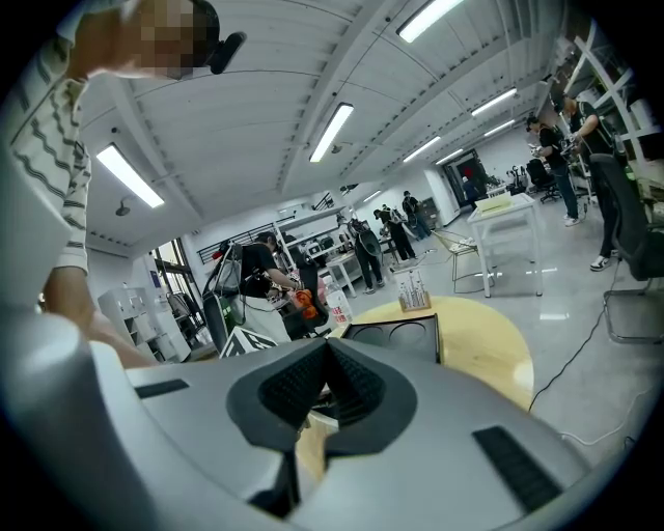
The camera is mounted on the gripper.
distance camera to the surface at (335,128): 1.76m
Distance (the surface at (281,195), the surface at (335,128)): 2.21m
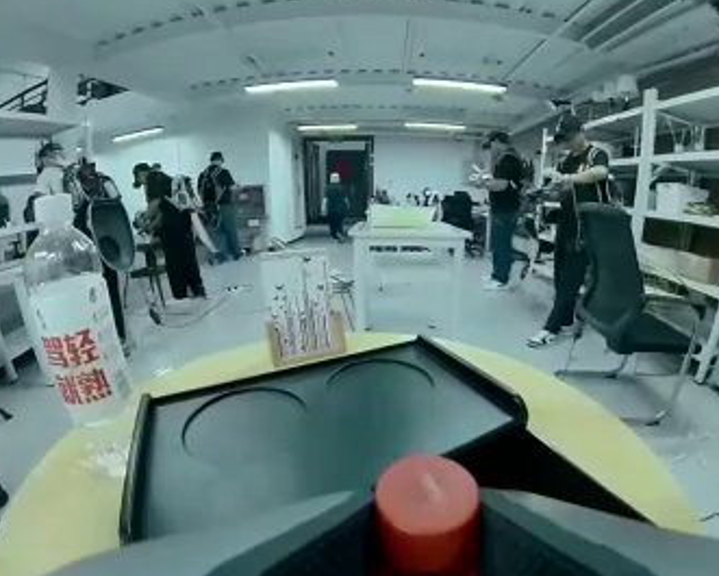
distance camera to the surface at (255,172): 5.38m
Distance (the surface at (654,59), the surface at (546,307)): 2.87m
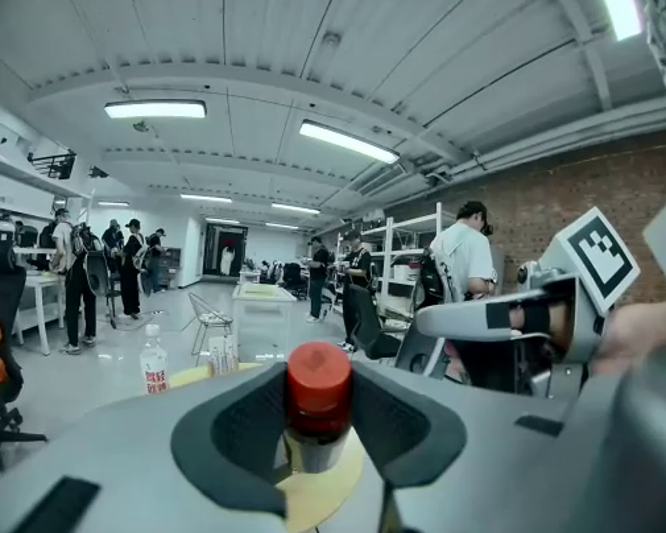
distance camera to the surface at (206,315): 1.82m
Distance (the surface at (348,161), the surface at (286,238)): 2.91m
